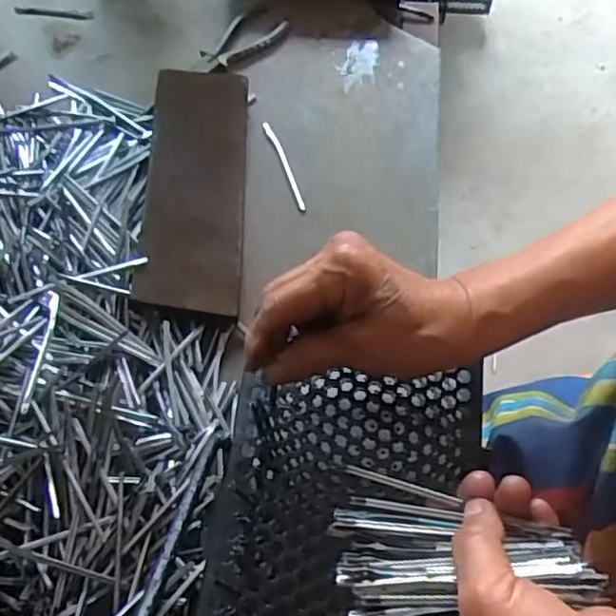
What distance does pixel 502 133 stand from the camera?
1.240 metres

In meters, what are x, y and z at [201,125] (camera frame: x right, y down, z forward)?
(-0.098, -0.168, 0.590)

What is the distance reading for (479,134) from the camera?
4.037 feet

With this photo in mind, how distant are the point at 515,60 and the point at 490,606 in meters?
1.318

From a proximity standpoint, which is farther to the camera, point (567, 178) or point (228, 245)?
point (567, 178)

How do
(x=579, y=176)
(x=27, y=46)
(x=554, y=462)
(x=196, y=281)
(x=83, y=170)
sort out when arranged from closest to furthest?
(x=554, y=462), (x=196, y=281), (x=83, y=170), (x=27, y=46), (x=579, y=176)

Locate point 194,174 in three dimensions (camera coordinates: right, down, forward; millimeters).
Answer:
(-101, -119, 570)

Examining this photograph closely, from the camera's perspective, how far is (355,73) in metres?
0.626

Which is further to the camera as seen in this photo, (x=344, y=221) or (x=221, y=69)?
(x=221, y=69)

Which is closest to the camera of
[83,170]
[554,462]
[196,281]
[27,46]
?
[554,462]

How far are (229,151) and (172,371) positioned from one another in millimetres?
224

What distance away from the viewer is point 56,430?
419 millimetres

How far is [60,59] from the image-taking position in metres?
0.654

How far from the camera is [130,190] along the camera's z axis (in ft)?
1.844

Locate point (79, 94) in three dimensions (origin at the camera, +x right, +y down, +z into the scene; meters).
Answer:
(-0.225, -0.210, 0.630)

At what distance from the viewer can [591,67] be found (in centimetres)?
134.2

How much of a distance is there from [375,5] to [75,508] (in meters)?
0.567

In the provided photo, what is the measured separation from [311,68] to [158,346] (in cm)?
32.4

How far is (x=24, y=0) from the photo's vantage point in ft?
2.298

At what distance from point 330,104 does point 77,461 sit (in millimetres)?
396

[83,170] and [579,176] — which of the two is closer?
[83,170]

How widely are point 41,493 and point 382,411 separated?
0.219 meters

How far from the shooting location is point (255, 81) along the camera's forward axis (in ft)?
2.044
